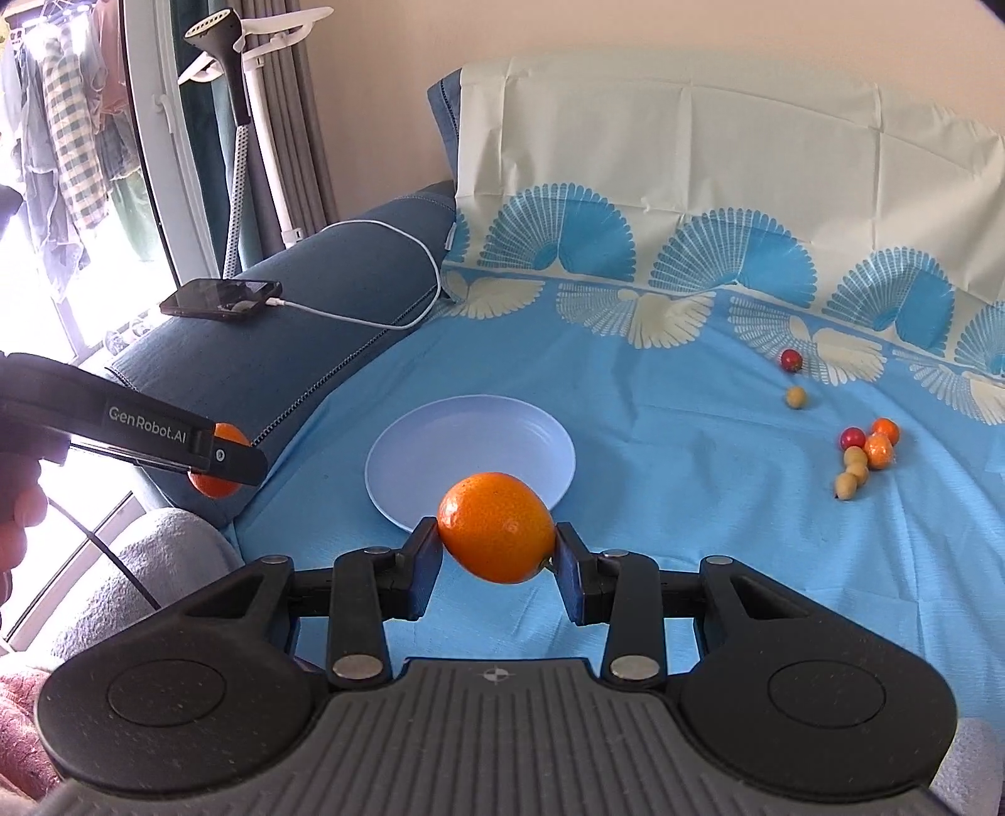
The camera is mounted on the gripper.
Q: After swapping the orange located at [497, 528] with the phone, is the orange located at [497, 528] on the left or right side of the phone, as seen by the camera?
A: Left
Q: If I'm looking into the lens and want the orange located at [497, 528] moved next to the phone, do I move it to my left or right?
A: Right
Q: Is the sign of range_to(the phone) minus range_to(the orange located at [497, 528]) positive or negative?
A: Positive
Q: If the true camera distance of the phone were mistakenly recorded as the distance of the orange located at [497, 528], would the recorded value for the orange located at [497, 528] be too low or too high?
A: Too high
